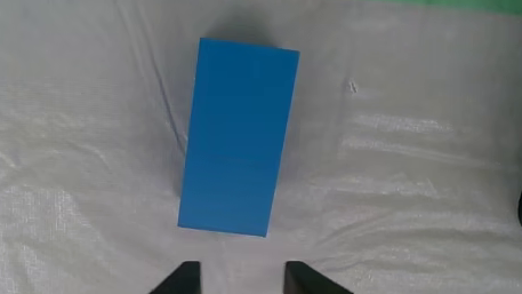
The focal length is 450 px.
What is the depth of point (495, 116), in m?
0.221
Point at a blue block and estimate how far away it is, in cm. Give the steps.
Pixel: (243, 81)
Edge pixels: (224, 231), (250, 45)
Apparent size = √((250 − 224)² + (231 − 45)²) = 188 px
Physical size ≈ 7.8 cm
Depth = focal length × physical size / apparent size = 450 × 7.8 / 188 = 18.7 cm
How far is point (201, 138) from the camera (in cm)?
18.6
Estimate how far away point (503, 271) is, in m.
0.249
